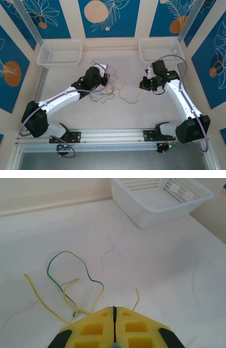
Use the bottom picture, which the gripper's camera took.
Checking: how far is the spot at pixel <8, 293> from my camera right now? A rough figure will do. About 28 cm
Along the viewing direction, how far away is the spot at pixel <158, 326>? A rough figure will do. About 7 cm
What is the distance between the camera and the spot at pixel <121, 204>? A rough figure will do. About 50 cm
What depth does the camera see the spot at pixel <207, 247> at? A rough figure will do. About 49 cm
